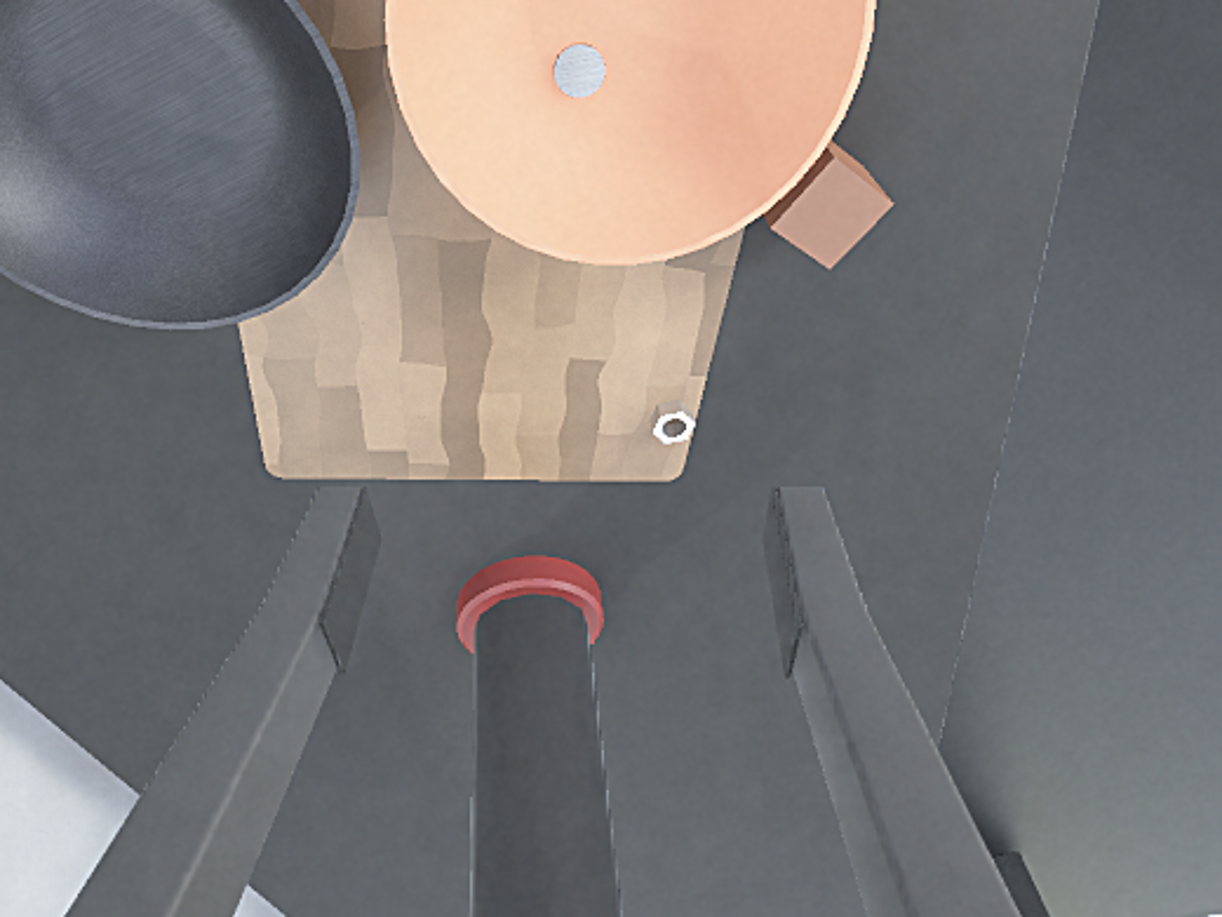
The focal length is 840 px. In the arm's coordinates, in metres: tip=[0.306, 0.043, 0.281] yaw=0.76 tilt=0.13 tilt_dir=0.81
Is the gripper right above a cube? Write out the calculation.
Cube: pixel (828, 208)
Spot straight below the gripper: (517, 77)
Gap right in the picture: about 0.116 m
Gap up in the picture: about -0.048 m
Picture right, in the arm's axes = (cos(yaw), sin(yaw)) = (cos(0.76), sin(0.76)) = (0.725, 0.689)
Picture up, in the arm's axes = (-sin(yaw), cos(yaw)) = (-0.689, 0.725)
Move = gap right * picture right + gap up * picture up = 0.116 * (0.725, 0.689) + (-0.048) * (-0.689, 0.725) = (0.117, 0.045) m
Target = tip + move = (0.306, 0.043) + (0.117, 0.045) = (0.423, 0.088) m
Length of the move = sqrt(0.117^2 + 0.045^2) = 0.125 m
Lined up (within 0.02 m)? 0.125 >= 0.02, so no
